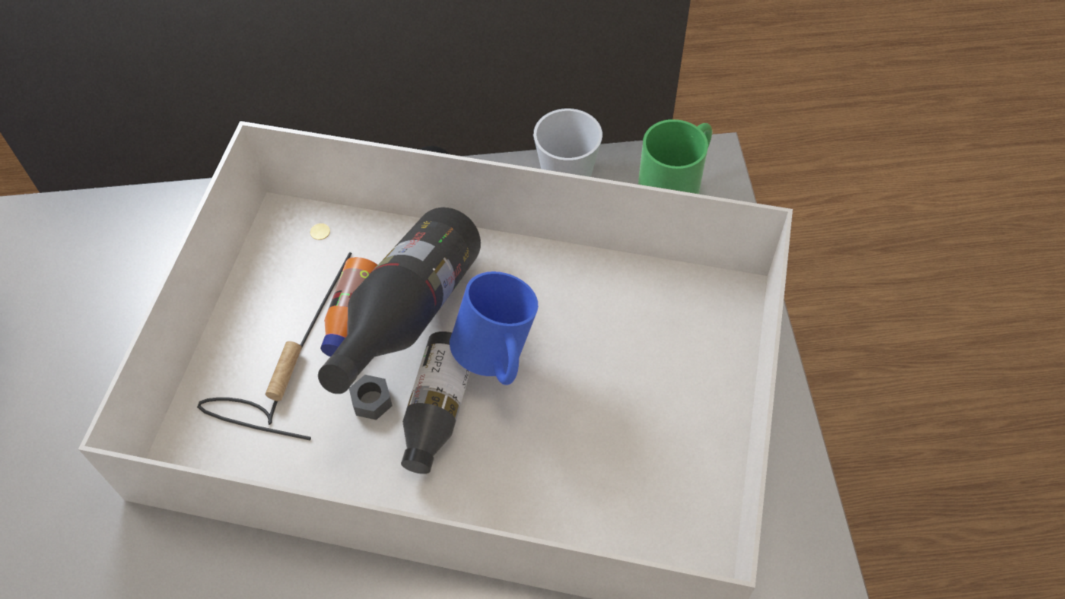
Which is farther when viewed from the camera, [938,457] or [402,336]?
[938,457]

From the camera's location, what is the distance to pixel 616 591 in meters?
0.929

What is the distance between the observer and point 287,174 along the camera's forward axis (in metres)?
1.187

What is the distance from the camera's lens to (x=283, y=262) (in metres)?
1.169

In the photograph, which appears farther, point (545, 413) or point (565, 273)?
point (565, 273)

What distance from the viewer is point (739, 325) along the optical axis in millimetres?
1118

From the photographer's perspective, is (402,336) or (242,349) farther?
(242,349)

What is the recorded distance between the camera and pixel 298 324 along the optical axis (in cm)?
112.4

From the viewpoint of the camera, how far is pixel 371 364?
3.596 feet

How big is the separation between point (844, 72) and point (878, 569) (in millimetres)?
1101

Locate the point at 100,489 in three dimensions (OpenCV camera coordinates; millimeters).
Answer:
(-430, 189, 1025)

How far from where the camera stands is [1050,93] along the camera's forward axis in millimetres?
2188

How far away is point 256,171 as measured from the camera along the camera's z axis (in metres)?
1.186

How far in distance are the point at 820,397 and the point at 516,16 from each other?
84.3 centimetres

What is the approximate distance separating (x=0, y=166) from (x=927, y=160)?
6.195 feet

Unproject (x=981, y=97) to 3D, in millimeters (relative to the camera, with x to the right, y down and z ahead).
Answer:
(951, -428, 2183)

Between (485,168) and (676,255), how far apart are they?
0.779 feet
